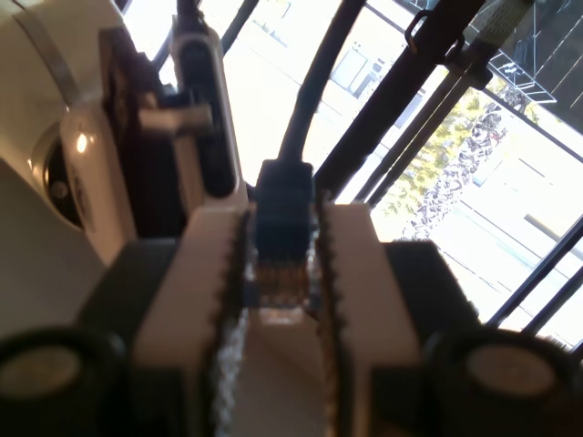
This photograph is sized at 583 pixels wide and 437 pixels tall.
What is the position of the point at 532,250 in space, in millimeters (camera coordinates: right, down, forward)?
(1353, 160, 3113)

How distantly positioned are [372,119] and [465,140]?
1381 mm

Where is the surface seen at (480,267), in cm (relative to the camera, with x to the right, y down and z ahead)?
(113.0, 26.6, 329.6)

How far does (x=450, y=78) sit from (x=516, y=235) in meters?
1.191

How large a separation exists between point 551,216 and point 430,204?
2.373 ft

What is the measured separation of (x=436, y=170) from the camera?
3449 millimetres

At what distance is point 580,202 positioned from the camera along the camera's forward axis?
2941mm

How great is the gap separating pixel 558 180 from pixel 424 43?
4.658ft

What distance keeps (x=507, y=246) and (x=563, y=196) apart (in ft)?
1.325

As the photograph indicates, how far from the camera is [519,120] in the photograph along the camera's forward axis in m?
3.211

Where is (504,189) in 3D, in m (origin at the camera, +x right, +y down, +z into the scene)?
(1.267, -0.191, 3.292)

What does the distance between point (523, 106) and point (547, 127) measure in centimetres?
17.0

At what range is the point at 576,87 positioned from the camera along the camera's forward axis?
2.711m

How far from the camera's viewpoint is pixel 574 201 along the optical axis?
297.0 cm

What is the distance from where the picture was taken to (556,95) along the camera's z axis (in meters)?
2.763

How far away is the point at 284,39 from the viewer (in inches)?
126.87

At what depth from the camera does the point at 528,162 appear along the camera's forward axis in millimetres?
3196

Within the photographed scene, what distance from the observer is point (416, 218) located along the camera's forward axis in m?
3.607
